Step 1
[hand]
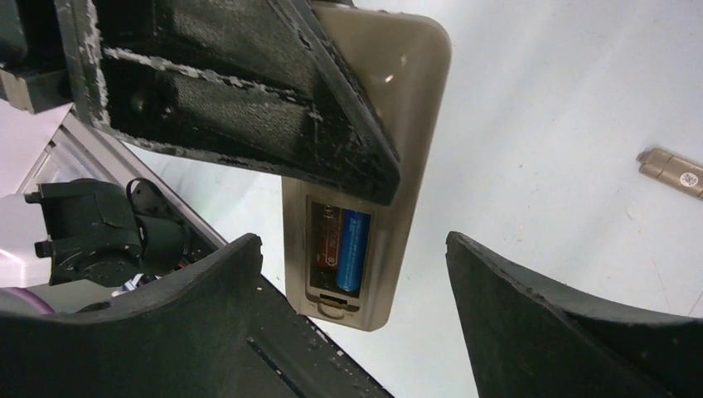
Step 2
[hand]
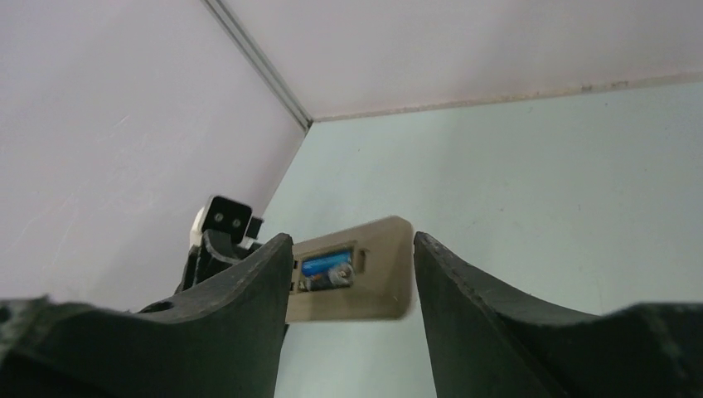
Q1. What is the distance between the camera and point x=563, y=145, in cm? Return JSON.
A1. {"value_cm": 58.1}

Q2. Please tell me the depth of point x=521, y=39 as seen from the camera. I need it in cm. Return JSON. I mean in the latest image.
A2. {"value_cm": 61.2}

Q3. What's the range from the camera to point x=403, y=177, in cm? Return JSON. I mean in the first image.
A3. {"value_cm": 11.1}

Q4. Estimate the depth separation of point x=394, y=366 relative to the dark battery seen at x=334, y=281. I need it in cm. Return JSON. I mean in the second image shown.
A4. {"value_cm": 32.0}

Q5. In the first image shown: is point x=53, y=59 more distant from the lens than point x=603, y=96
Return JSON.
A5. {"value": false}

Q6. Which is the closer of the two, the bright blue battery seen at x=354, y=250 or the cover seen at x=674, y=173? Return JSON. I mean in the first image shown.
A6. {"value": "bright blue battery"}

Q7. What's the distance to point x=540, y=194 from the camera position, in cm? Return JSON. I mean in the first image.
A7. {"value_cm": 31.0}

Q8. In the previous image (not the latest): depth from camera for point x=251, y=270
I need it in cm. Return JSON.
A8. {"value_cm": 13.8}

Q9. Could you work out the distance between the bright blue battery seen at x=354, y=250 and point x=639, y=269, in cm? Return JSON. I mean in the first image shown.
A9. {"value_cm": 27.0}

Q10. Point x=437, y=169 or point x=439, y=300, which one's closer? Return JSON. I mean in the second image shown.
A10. {"value": "point x=439, y=300"}

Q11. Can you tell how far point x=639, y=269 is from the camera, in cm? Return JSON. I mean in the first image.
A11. {"value_cm": 27.7}

